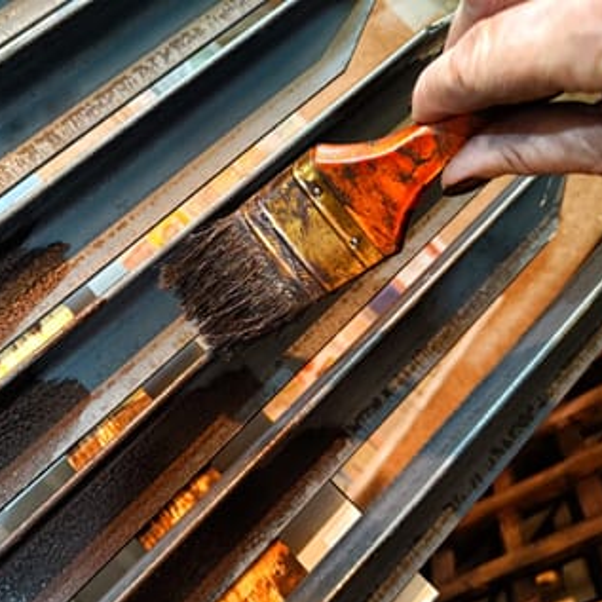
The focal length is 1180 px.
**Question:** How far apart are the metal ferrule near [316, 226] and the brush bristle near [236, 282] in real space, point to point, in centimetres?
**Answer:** approx. 5.3 centimeters

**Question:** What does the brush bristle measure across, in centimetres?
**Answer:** approx. 6.6 centimeters

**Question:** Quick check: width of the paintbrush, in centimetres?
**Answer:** approx. 6.2 centimeters

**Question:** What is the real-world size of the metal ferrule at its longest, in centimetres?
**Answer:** approx. 6.1 centimeters

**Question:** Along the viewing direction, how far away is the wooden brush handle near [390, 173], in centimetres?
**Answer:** approx. 55.4 centimeters

